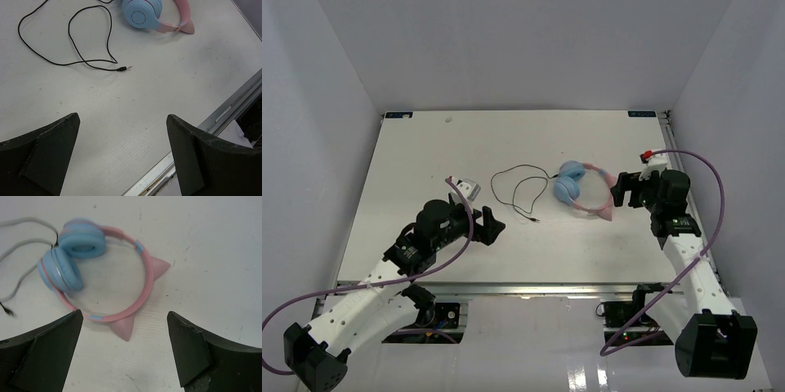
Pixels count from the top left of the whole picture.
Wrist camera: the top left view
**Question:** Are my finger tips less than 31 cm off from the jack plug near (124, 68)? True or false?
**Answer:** true

